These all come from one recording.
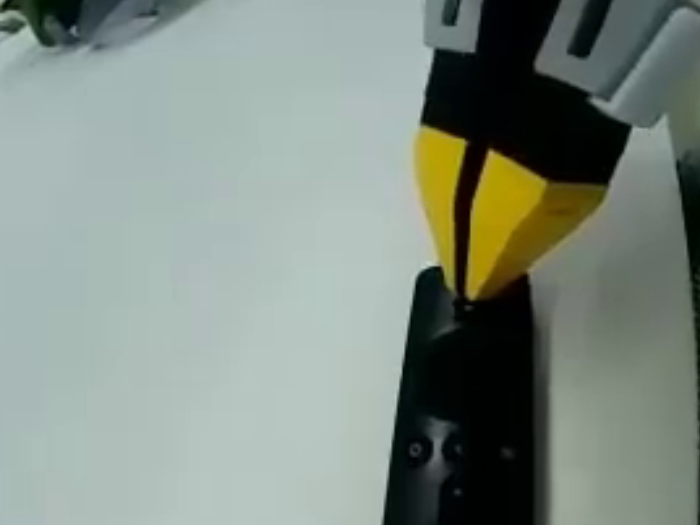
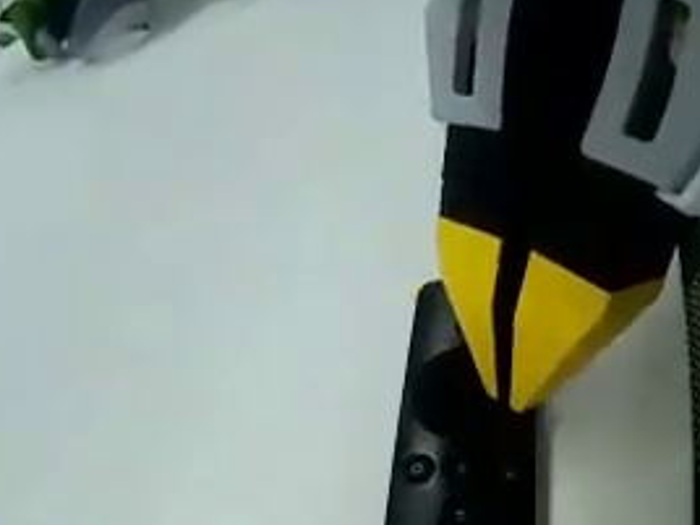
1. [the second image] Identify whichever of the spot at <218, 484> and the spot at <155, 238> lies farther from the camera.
the spot at <155, 238>
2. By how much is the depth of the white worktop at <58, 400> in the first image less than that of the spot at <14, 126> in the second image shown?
23.9 centimeters
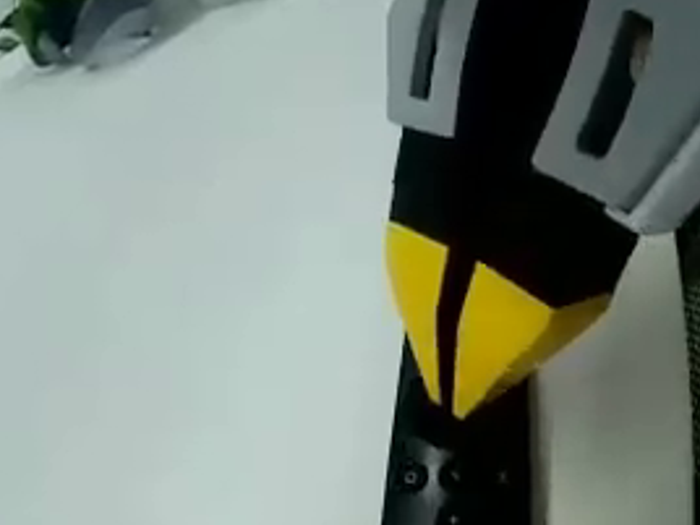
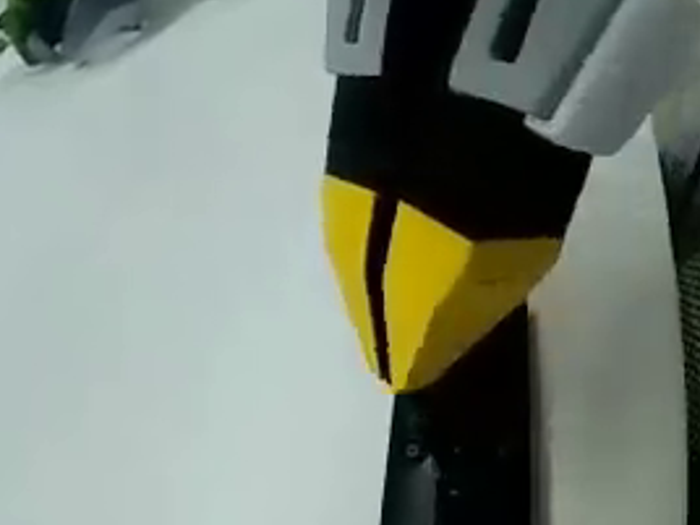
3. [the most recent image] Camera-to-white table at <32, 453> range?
approx. 18.2 centimeters
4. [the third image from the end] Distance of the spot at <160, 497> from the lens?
approx. 15.5 centimeters
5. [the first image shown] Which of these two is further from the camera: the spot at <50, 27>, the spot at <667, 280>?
the spot at <50, 27>
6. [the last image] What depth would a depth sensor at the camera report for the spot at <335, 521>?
approx. 14.1 centimeters
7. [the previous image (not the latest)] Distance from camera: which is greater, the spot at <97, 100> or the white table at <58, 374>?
the spot at <97, 100>
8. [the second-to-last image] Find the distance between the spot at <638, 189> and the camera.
approx. 8.5 centimeters
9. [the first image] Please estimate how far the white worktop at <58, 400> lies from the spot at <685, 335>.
approx. 22.9 centimeters
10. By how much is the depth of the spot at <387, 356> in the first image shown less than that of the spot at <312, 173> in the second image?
8.7 centimeters
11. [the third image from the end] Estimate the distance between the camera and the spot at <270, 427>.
approx. 16.7 centimeters
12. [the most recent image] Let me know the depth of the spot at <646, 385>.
approx. 14.8 centimeters
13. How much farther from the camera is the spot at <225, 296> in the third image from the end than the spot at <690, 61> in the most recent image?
14.2 centimeters
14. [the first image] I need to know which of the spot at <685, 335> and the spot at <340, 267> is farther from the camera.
the spot at <340, 267>
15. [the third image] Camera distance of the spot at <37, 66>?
approx. 57.6 centimeters
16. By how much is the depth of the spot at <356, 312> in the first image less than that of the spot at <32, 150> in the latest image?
18.7 centimeters
